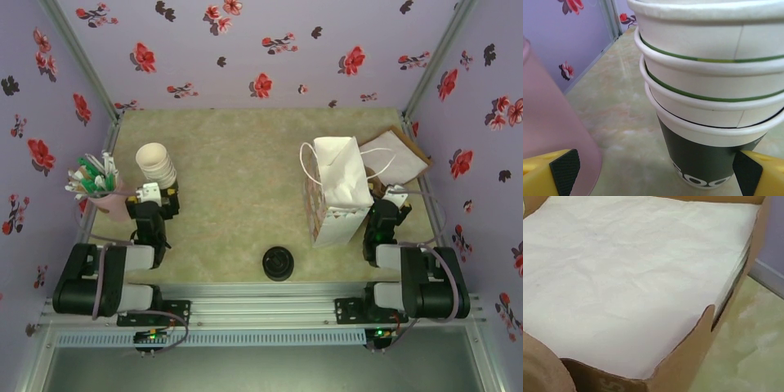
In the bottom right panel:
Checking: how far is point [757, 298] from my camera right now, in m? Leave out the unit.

0.27

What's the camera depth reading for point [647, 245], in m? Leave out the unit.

0.27

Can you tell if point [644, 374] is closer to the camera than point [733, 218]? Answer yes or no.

Yes.

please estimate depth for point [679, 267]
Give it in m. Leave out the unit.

0.25

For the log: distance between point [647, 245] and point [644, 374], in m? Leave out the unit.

0.11

